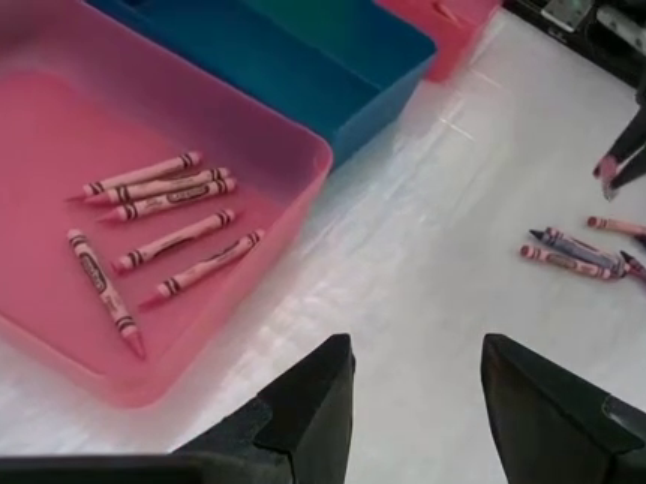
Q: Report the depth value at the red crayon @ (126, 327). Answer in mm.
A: 259 mm
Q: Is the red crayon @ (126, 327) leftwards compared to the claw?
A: yes
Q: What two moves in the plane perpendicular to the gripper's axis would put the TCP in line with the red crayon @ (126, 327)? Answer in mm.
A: left 142 mm; down 60 mm
